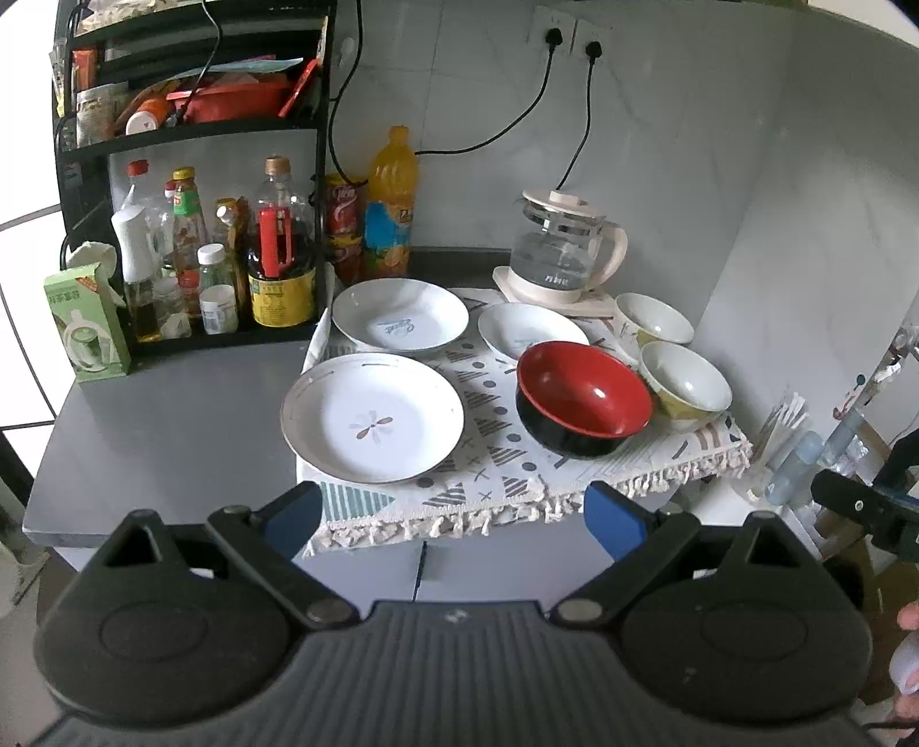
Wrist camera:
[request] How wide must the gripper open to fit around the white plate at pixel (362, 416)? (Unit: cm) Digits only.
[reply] 20.3
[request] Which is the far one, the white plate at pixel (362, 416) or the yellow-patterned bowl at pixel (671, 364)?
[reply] yellow-patterned bowl
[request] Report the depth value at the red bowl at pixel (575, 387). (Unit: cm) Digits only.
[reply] 55.0
